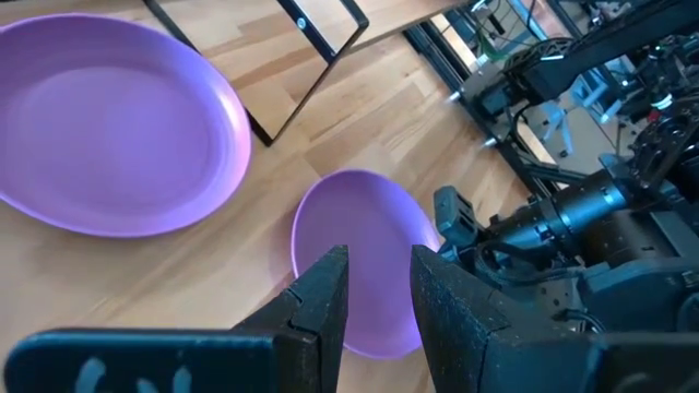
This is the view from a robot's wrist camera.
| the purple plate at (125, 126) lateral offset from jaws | Left by 8.0in |
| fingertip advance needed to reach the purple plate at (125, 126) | 7.9in |
